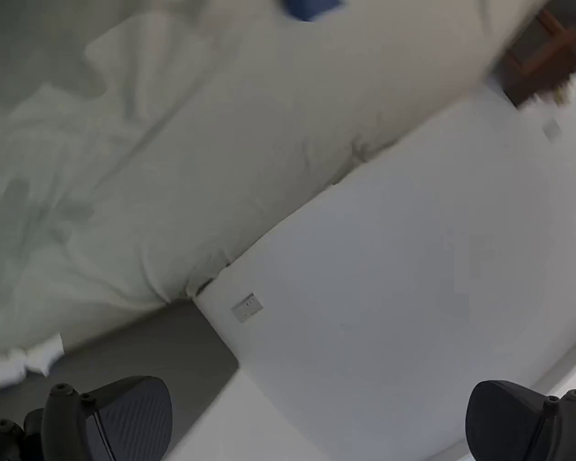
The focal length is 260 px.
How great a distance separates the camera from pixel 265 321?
4.362 feet

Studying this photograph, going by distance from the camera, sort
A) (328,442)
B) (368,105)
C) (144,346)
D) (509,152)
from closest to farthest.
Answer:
(368,105) < (144,346) < (509,152) < (328,442)

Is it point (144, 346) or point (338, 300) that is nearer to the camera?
point (144, 346)

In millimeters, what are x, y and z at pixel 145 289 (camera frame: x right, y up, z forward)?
(-541, -208, 880)

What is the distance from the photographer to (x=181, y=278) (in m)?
1.08

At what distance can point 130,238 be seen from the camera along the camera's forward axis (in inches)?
21.74

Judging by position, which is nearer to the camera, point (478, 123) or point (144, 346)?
point (144, 346)

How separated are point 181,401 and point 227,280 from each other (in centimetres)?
66.7

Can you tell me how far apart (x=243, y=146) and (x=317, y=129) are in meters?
0.24

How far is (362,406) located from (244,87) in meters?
1.55

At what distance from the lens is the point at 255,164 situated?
669 millimetres

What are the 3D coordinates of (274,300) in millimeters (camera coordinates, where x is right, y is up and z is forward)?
(-74, -362, 1326)

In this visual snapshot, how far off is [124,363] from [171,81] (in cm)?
102.7

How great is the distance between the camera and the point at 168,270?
2.973 feet

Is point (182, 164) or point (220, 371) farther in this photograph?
point (220, 371)

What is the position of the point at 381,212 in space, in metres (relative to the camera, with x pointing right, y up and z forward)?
(0.465, 0.093, 1.246)

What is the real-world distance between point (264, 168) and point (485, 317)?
4.481 feet

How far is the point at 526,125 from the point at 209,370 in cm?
238.5

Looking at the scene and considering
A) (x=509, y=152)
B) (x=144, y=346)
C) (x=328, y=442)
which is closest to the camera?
(x=144, y=346)

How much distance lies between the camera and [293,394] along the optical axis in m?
1.28

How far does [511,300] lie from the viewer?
1.07m

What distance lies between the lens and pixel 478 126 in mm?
1159

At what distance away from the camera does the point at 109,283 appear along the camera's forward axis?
63.3 cm
